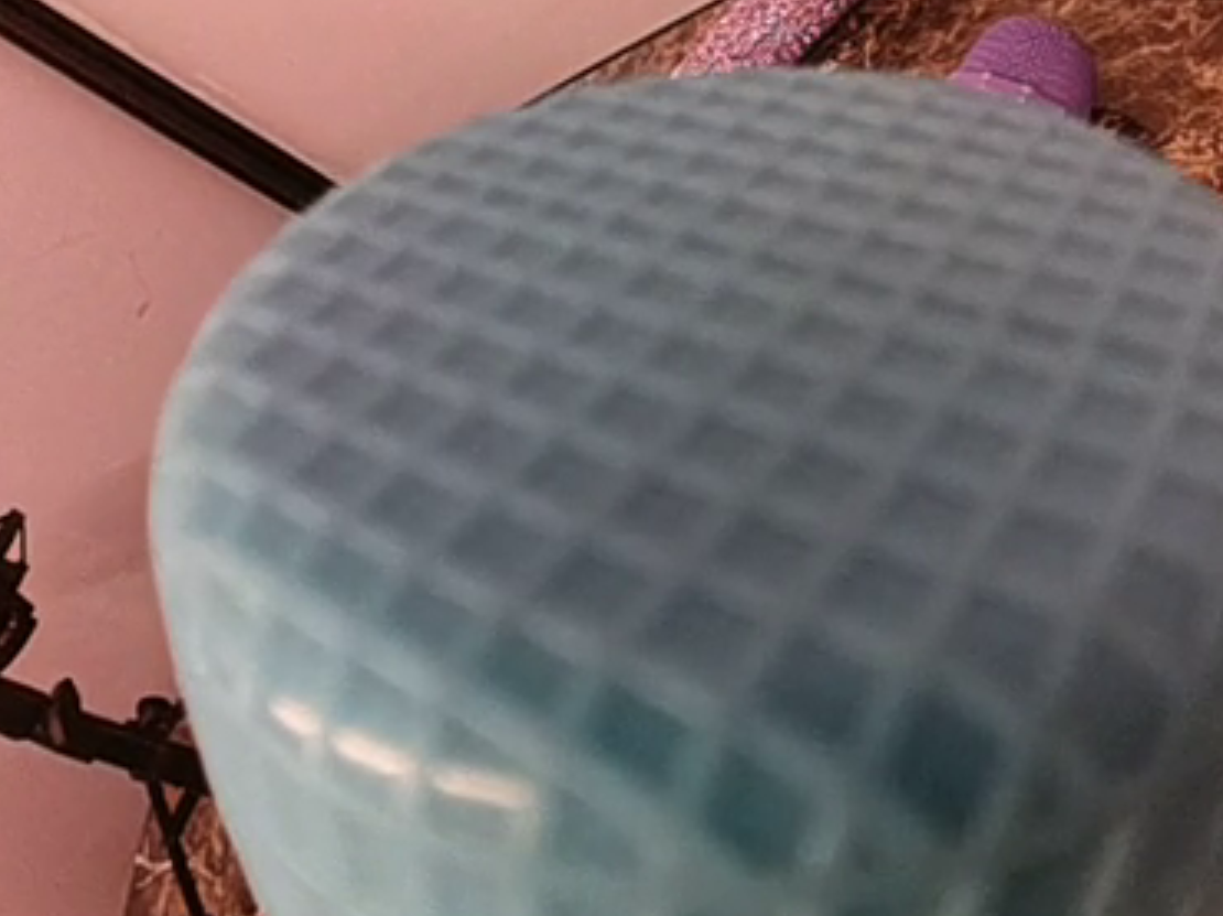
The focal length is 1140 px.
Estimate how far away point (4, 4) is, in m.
0.68
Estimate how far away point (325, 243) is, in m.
0.06
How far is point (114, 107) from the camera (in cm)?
76.1
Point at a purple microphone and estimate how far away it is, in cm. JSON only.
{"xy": [1029, 61], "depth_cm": 32.7}
